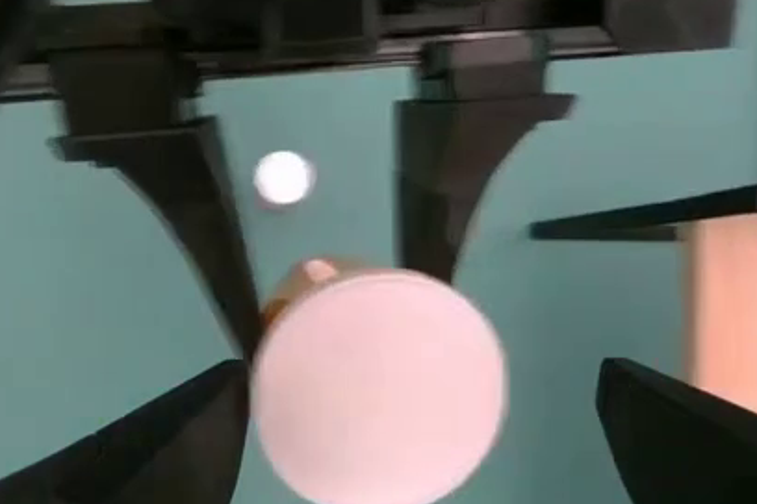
pointing line of jaws within 0.99 inches of the cap located at <379, 393>
(Y/N) Answer: Y
Give me the range from the camera to the cap located at <379, 393>. Report lengths in inches. Round it. Answer: 5
